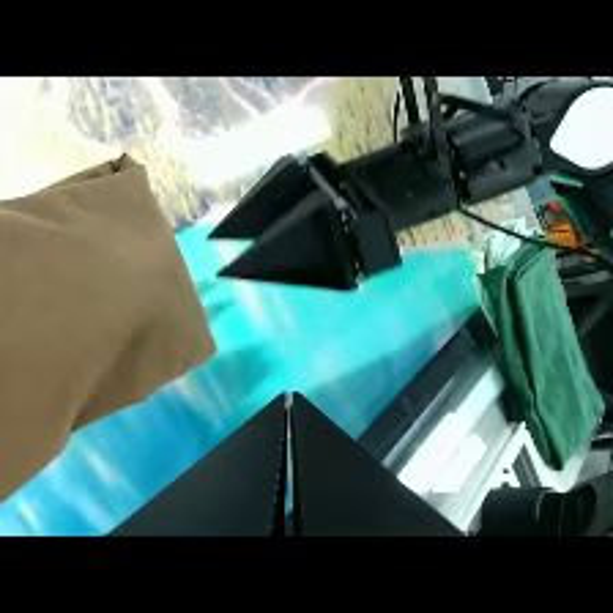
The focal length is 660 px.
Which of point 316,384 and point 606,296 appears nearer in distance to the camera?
point 316,384

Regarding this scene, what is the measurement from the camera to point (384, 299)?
77.4 cm

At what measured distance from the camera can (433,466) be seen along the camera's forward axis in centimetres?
77.7

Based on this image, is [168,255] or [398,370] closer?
[168,255]

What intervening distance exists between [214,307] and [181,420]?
10.5 cm

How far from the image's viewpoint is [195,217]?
1.901ft

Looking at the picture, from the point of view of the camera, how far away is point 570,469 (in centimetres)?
104.4

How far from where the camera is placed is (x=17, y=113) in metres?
0.473

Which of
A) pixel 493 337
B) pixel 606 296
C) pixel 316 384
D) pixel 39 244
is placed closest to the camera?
pixel 39 244

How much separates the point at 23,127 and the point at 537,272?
73.7 centimetres

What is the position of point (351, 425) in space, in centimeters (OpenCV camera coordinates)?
(7.0, 11.5, 69.5)

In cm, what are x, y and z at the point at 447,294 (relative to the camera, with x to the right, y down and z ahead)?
(21.7, -3.1, 88.1)

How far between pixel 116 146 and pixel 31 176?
0.084 meters

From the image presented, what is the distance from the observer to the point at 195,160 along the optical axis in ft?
1.938

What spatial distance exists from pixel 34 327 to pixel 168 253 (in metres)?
0.128

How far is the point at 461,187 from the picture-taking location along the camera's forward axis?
44.4 cm

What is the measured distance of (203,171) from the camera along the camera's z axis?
59.6 cm

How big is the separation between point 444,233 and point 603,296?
1021mm

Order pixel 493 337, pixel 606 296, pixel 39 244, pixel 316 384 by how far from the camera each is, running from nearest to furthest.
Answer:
pixel 39 244 → pixel 316 384 → pixel 493 337 → pixel 606 296

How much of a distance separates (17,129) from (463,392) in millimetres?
628

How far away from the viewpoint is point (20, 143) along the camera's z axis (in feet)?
1.543

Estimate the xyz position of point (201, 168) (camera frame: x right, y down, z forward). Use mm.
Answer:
(-76, -135, 594)

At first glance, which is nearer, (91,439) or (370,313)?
(91,439)
